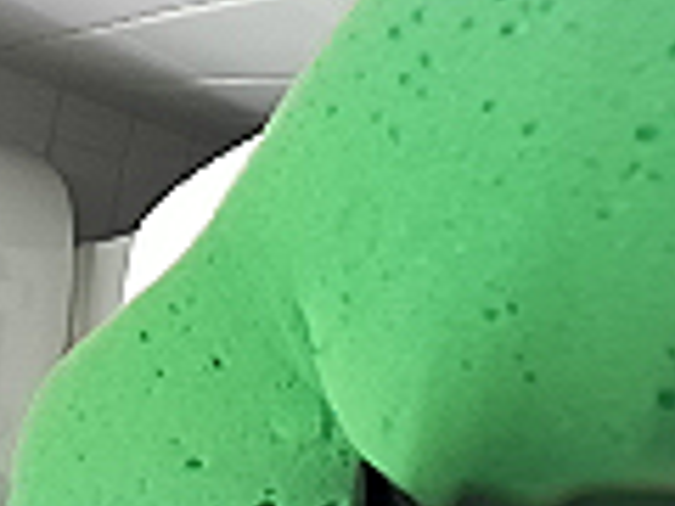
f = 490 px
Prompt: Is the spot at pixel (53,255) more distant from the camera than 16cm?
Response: Yes.

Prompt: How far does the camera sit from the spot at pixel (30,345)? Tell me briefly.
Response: The z-distance from the camera to the spot at pixel (30,345) is 33.9cm.

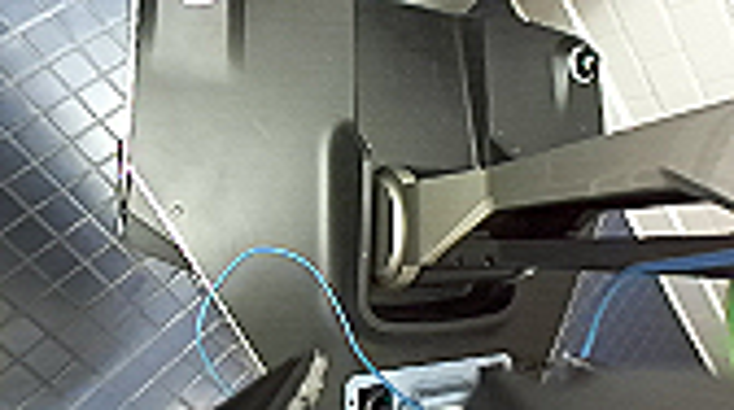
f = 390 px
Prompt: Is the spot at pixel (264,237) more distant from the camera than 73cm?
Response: No.

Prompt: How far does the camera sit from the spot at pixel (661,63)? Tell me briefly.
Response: The z-distance from the camera to the spot at pixel (661,63) is 74.6cm.

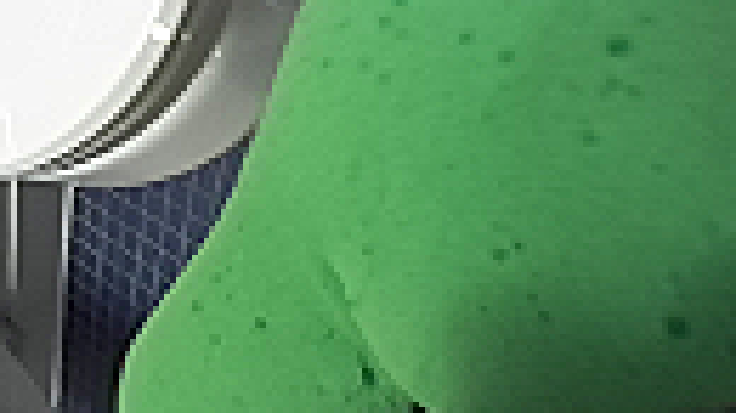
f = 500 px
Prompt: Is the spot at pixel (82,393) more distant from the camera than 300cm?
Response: No.

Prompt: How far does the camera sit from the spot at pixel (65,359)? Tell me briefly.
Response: The z-distance from the camera to the spot at pixel (65,359) is 118.7cm.

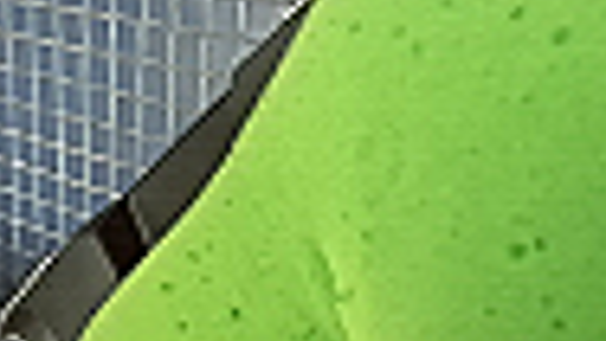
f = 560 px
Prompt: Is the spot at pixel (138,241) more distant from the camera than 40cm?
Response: Yes.

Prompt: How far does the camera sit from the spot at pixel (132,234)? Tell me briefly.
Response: The z-distance from the camera to the spot at pixel (132,234) is 53.5cm.

